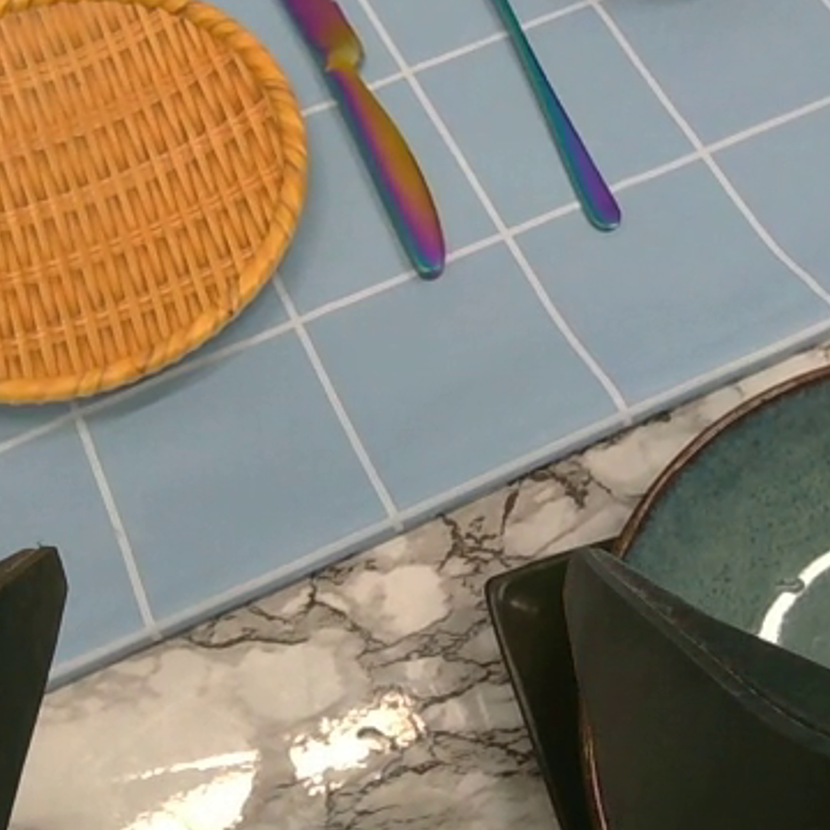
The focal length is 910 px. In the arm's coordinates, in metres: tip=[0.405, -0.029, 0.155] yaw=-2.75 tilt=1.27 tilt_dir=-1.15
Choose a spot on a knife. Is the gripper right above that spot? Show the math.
Knife: pixel (321, 21)
Where the gripper would land: (360, 695)
Gap right in the picture ≈ -0.014 m
Gap up in the picture ≈ 0.260 m
Picture right, in the arm's axes = (cos(yaw), sin(yaw)) = (cos(-2.75), sin(-2.75)) = (-0.924, -0.382)
Picture up, in the arm's axes = (-sin(yaw), cos(yaw)) = (0.382, -0.924)
Move = gap right × picture right + gap up × picture up = -0.014 × (-0.924, -0.382) + 0.260 × (0.382, -0.924) = (0.112, -0.235) m
Target = tip + move = (0.405, -0.029) + (0.112, -0.235) = (0.517, -0.264) m
Distance to move = √(0.112² + (-0.235)²) = 0.260 m
Lined up (within 0.02 m)? 0.260 ≥ 0.02, so no
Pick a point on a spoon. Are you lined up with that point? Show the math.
Spoon: pixel (577, 160)
Where the gripper would land: (360, 695)
Gap right in the picture ≈ 0.081 m
Gap up in the picture ≈ 0.191 m
Picture right, in the arm's axes = (cos(yaw), sin(yaw)) = (cos(-2.75), sin(-2.75)) = (-0.924, -0.382)
Picture up, in the arm's axes = (-sin(yaw), cos(yaw)) = (0.382, -0.924)
Move = gap right × picture right + gap up × picture up = 0.081 × (-0.924, -0.382) + 0.191 × (0.382, -0.924) = (-0.002, -0.207) m
Target = tip + move = (0.405, -0.029) + (-0.002, -0.207) = (0.403, -0.236) m
Distance to move = √((-0.002)² + (-0.207)²) = 0.207 m
Lined up (within 0.02 m)? 0.207 ≥ 0.02, so no
